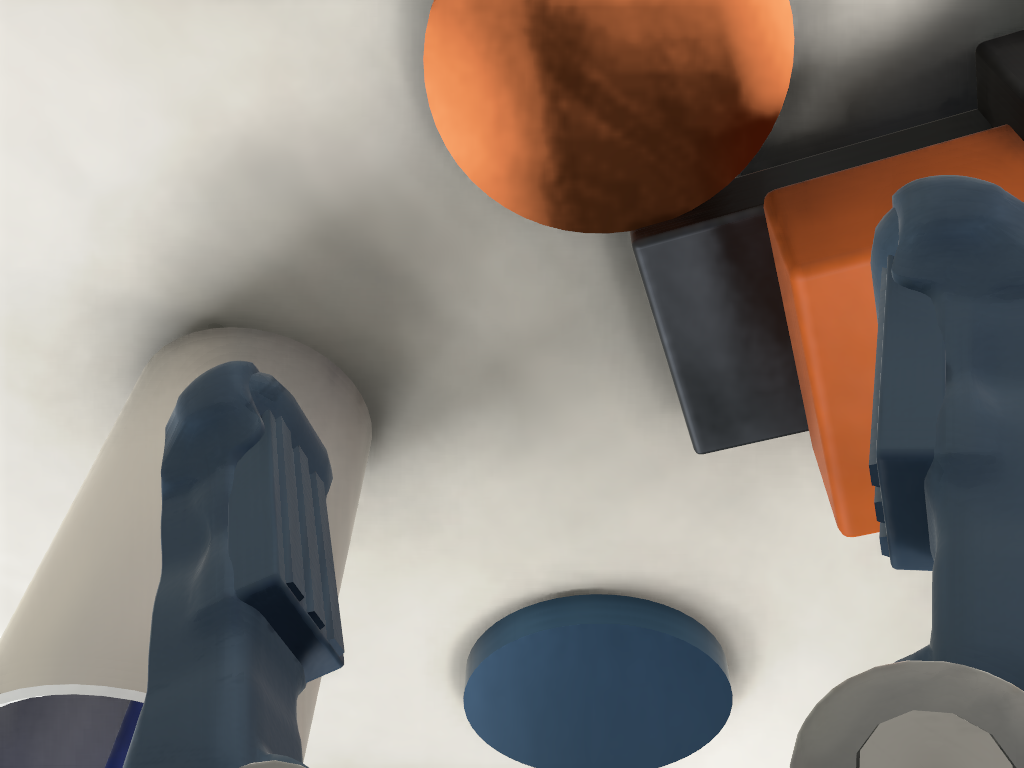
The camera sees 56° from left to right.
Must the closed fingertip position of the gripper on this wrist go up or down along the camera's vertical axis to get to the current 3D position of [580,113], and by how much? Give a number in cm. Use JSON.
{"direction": "up", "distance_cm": 5.2}

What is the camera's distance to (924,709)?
0.208ft

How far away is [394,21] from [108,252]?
0.319 feet

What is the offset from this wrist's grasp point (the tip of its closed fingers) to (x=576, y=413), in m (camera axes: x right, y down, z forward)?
(0.011, 0.014, 0.151)

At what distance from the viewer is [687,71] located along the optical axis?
0.651 feet

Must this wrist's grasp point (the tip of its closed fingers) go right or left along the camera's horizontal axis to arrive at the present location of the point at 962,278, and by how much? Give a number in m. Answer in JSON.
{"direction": "right", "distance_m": 0.036}

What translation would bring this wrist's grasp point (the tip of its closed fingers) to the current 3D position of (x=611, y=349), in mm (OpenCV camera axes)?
(19, -4, 136)

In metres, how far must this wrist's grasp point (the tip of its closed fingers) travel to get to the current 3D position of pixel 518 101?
0.098

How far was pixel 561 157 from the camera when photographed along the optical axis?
8.31 inches

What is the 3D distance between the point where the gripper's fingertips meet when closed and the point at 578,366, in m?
0.141

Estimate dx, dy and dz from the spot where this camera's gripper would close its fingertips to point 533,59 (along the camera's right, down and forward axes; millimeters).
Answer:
(-3, -62, 75)

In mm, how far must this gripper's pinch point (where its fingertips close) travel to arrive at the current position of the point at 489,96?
98

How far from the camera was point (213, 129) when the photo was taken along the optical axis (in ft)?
0.729

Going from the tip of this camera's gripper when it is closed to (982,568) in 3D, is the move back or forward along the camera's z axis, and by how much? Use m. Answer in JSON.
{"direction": "back", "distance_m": 0.051}

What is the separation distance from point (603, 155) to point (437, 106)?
0.123 feet

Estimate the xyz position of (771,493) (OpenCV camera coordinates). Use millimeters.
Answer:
(79, 33, 291)

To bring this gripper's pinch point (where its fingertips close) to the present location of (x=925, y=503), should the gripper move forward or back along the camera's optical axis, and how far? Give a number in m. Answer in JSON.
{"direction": "back", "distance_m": 0.039}

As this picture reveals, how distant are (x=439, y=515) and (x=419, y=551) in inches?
0.74

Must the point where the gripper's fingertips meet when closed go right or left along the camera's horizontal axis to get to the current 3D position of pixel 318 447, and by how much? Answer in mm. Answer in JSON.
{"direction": "left", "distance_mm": 33}

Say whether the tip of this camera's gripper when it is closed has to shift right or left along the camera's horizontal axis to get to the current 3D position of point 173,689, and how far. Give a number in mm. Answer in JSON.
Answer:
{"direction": "left", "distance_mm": 39}
